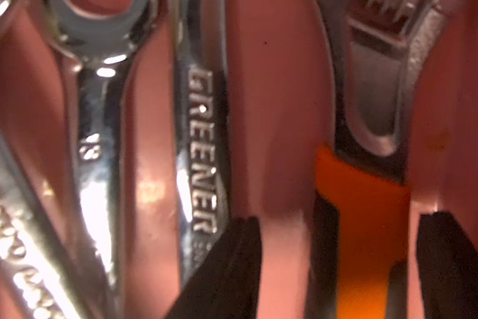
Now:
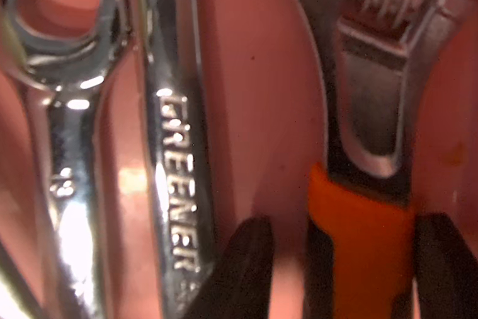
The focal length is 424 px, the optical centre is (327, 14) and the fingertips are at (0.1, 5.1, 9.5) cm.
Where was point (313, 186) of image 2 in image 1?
[320, 161]
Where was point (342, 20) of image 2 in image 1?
[349, 13]
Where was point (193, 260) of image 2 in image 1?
[210, 222]
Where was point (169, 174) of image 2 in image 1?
[192, 142]
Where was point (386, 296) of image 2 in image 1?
[384, 264]
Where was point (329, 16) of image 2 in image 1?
[338, 10]
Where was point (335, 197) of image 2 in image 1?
[341, 172]
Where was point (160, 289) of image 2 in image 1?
[178, 249]
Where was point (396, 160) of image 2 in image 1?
[395, 140]
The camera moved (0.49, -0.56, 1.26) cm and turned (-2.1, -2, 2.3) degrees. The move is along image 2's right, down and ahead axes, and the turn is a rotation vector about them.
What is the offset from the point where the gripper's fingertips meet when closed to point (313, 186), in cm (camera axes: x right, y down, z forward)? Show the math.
Same point in image 1: (320, 161)
Lens distortion: small
Without the rotation = (320, 161) rotated by (2.1, 2, -2.3) degrees = (340, 144)
Shift in y = 144 - 186 = -42 px
Pixels from centre = 144 - 14 = 130 px
Depth = (focal length * move down - pixels from centre * move ahead) / shift = (424 * (-0.56) - 130 * 1.26) / (-42) = (-237.44 - 163.8) / (-42) = -401.24 / (-42) = 9.6 cm
Right of the camera: about -0.3 cm
Down from the camera: about 3.6 cm
From the fingertips = (right, down, depth) - fingertips = (-0.3, 3.6, 9.6) - (0.1, 5.1, 9.5) = (-0.4, -1.5, 0.1) cm
If I closed now, would that point be between the fingertips? maybe
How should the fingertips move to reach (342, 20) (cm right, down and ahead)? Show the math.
Same point in image 1: (349, 13)
Lens distortion: small
Without the rotation = (349, 13) rotated by (2.1, 2, -2.3) degrees = (364, -4)
Shift in y = -4 - 20 = -24 px
Pixels from centre = -4 - 14 = -18 px
Depth = (focal length * move down - pixels from centre * move ahead) / shift = (424 * (-0.56) - (-18) * 1.26) / (-24) = (-237.44 - (-22.68)) / (-24) = -214.76 / (-24) = 8.9 cm
Right of the camera = (x - centre x) * depth / focal length = (342 - 327) * 8.9 / 424 = 0.3 cm
Down from the camera = (y - centre y) * depth / focal length = (20 - 14) * 8.9 / 424 = 0.1 cm
From the fingertips = (right, down, depth) - fingertips = (0.3, 0.1, 8.9) - (0.1, 5.1, 9.5) = (0.2, -5.0, -0.6) cm
If I closed now, would that point be between the fingertips? no
